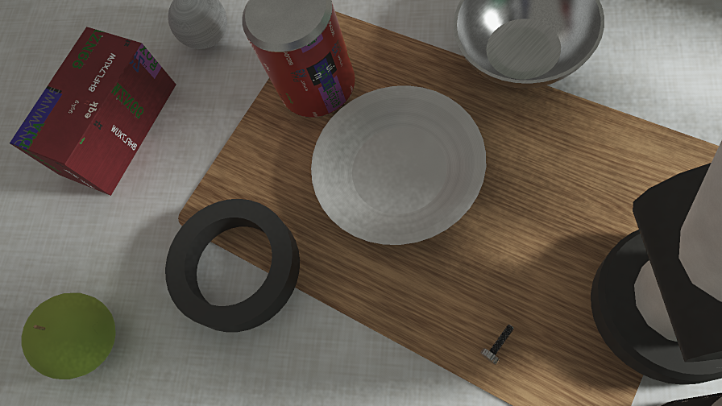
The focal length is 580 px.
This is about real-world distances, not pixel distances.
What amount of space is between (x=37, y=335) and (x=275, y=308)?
0.592 feet

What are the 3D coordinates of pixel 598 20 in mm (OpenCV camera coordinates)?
(199, -153, 489)

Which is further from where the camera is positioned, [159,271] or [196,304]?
[159,271]

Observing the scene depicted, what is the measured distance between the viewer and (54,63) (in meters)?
0.630

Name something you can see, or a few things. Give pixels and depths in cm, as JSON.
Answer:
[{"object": "bowl", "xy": [528, 38], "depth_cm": 53.5}, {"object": "can", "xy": [301, 53], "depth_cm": 45.4}, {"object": "box", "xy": [96, 110], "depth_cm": 50.7}]

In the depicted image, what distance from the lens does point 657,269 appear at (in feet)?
1.076

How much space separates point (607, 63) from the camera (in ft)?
1.701

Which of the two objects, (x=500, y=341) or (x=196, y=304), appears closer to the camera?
(x=500, y=341)

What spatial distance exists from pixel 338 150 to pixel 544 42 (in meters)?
0.212

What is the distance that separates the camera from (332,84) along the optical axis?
507mm

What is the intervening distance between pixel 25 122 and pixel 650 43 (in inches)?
22.03

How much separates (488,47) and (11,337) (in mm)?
504

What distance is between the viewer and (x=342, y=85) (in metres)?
0.521

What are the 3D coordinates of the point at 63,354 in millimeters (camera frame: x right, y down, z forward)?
(-227, 116, 443)

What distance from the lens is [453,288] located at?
0.466 metres

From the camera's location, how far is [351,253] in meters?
0.491

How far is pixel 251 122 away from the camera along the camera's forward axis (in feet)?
1.827

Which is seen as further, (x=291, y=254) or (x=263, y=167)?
(x=263, y=167)
